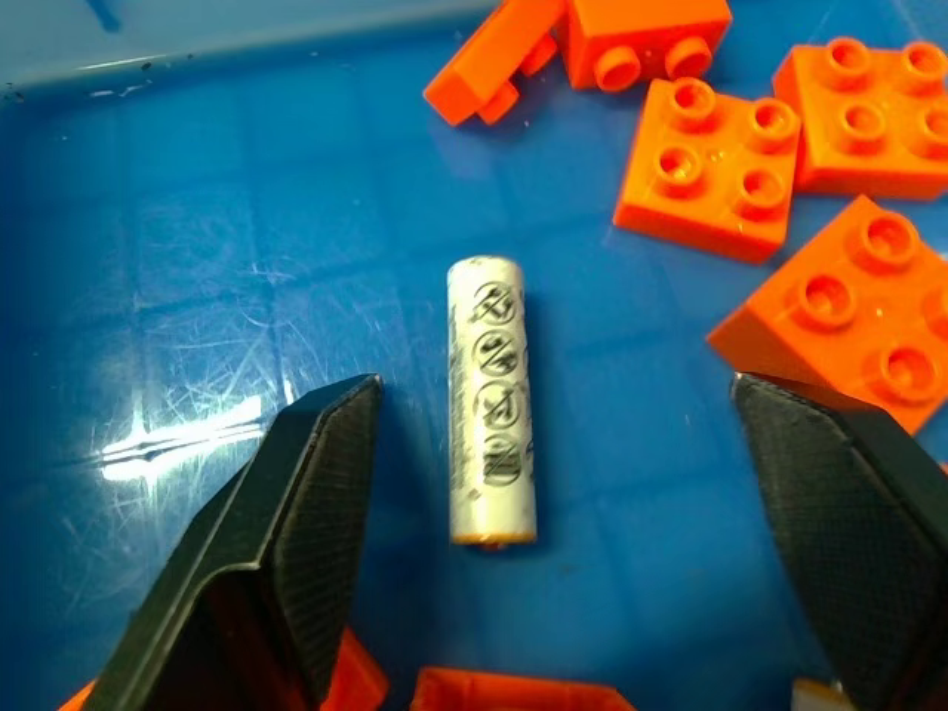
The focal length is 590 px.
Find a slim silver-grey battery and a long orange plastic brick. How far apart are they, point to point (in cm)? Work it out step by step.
Slim silver-grey battery: pixel (492, 421), depth ~ 9.5 cm
Long orange plastic brick: pixel (708, 177), depth ~ 11.3 cm
Difference in the image plane ~ 6.2 cm
Depth difference = 11.3 - 9.5 = 1.8 cm
Distance = sqrt(difference in the image plane**2 + depth difference**2) = sqrt(6.2**2 + 1.8**2) = 6.5 cm
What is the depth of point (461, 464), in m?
0.10
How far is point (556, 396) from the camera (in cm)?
10.8
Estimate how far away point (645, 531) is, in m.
0.10
